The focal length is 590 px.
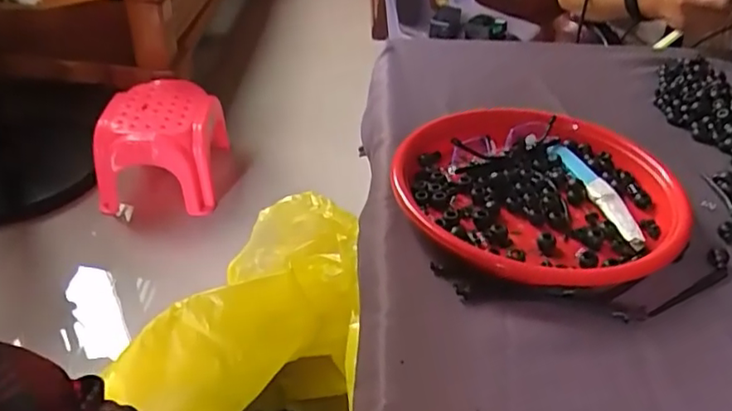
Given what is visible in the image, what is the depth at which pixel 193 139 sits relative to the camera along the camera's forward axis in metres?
1.349

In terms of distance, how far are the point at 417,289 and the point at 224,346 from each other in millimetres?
223

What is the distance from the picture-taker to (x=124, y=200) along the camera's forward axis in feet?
4.381

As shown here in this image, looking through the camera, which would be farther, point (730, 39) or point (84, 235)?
point (84, 235)

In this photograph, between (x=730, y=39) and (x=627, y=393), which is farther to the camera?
(x=730, y=39)

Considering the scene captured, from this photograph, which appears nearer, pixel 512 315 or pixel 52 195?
pixel 512 315

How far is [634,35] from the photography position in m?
1.160

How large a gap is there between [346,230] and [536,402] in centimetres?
29.6

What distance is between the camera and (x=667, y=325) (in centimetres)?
44.8

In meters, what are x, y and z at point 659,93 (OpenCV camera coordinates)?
(0.383, -0.147, 0.774)

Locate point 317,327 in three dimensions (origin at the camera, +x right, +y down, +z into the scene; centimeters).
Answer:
(-5.2, 13.2, 64.0)

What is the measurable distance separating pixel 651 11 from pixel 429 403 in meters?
0.894

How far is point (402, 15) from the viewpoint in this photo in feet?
6.613

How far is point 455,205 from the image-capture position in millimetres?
540

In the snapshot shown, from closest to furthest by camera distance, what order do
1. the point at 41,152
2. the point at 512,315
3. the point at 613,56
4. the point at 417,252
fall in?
1. the point at 512,315
2. the point at 417,252
3. the point at 613,56
4. the point at 41,152

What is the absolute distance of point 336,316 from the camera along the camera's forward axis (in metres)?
0.643

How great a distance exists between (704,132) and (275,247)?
1.691 feet

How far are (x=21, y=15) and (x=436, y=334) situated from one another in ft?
4.898

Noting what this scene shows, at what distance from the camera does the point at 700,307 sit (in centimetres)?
46.6

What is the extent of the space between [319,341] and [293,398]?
0.515 feet

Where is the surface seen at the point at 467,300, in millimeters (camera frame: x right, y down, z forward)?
(78, 73, 458)

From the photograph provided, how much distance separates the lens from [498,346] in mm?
415

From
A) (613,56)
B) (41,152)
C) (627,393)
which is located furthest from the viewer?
(41,152)
